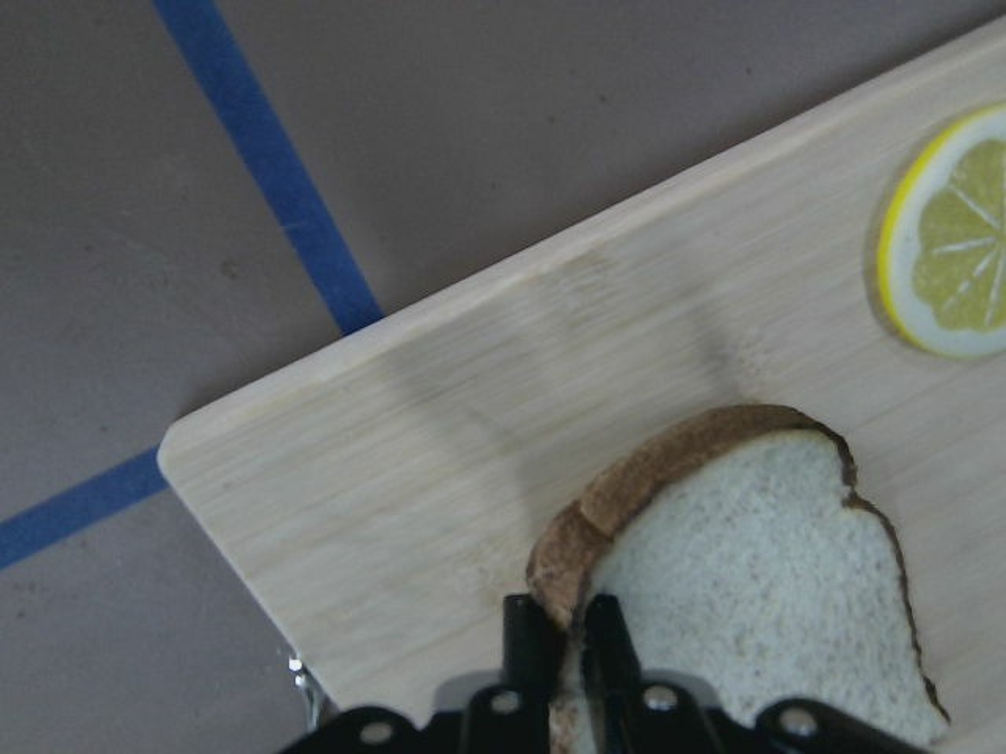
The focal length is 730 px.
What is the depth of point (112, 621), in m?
0.17
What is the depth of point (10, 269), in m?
0.14
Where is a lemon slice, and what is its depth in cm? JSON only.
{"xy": [940, 255], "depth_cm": 16.3}
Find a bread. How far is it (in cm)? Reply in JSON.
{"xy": [748, 566], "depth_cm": 16.4}
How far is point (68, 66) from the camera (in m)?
0.13
